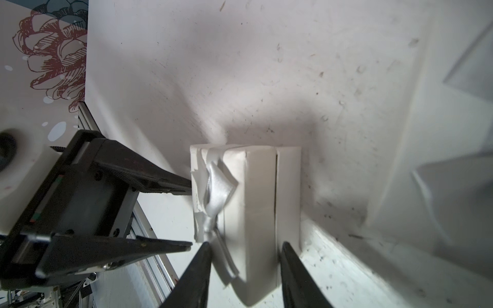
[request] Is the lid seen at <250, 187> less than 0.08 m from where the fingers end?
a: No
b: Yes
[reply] b
